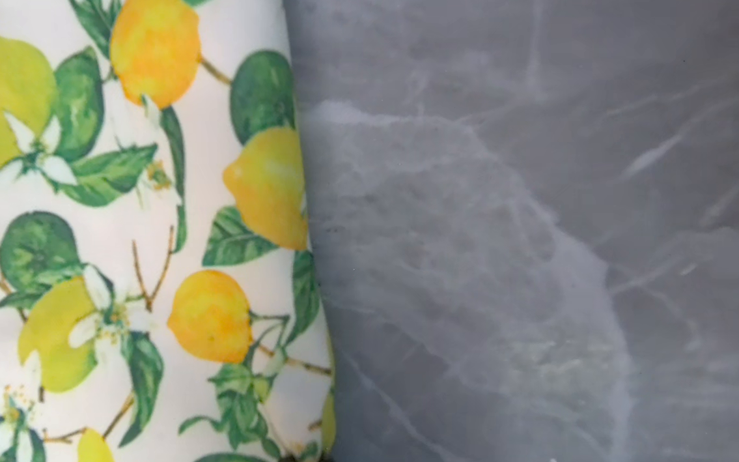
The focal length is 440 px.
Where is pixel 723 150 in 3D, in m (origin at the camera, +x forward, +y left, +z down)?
(0.095, -0.066, -0.014)

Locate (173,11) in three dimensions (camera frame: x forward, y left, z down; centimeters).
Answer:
(8.8, 4.2, -4.4)

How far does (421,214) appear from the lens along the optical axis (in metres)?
0.096

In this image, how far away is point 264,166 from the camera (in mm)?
91

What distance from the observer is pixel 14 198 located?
90 millimetres

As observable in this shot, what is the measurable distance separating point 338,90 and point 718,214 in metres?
0.078

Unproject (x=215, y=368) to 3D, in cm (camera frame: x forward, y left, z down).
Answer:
(9.4, 3.5, 2.9)

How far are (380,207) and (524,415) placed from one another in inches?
2.03

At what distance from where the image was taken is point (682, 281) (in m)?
0.097

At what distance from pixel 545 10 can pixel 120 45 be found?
0.291 ft

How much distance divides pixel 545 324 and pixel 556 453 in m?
0.026

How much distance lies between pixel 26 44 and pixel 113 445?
8.8cm

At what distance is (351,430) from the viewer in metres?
0.100

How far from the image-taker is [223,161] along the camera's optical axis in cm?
9.1

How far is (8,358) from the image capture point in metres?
0.092

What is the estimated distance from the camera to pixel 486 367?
0.099 meters

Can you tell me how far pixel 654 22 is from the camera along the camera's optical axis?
0.306ft

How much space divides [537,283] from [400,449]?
0.045 meters
